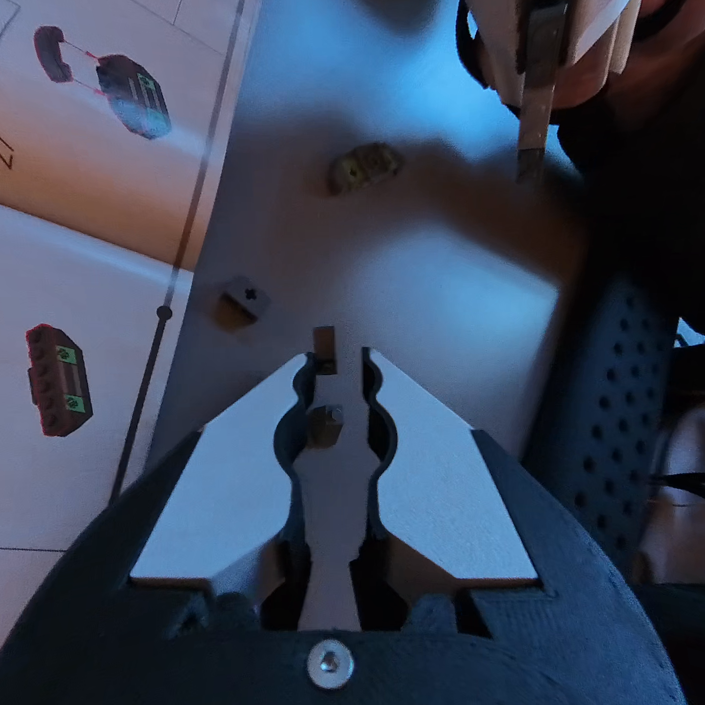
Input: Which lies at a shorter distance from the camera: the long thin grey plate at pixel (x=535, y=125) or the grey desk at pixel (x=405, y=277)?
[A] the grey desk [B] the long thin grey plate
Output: [B]
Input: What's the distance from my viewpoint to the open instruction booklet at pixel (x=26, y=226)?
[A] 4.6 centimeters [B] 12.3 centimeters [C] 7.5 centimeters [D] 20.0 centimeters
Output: [B]
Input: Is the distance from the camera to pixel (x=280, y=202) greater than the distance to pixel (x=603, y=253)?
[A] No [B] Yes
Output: [A]
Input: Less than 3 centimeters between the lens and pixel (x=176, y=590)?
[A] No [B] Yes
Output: [A]
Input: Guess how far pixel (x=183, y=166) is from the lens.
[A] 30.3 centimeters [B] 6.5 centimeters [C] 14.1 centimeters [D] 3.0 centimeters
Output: [C]
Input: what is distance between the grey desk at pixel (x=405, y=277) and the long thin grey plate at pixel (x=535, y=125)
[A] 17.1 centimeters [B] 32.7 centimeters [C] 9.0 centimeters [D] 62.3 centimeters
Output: [C]
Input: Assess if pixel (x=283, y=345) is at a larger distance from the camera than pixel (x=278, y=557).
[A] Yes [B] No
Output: [A]
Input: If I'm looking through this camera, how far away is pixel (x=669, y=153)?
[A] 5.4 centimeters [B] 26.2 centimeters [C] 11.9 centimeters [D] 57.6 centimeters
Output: [B]
